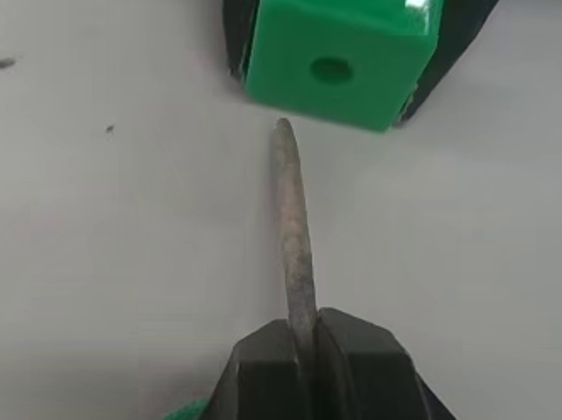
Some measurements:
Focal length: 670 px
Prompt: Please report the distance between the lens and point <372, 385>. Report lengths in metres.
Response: 0.072 m

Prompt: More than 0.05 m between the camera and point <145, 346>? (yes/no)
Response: yes

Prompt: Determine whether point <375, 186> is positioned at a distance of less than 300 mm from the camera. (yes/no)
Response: yes

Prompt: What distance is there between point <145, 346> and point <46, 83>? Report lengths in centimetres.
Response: 5.4 cm

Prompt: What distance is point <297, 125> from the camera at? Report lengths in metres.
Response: 0.127 m

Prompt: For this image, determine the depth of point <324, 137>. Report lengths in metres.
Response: 0.127 m

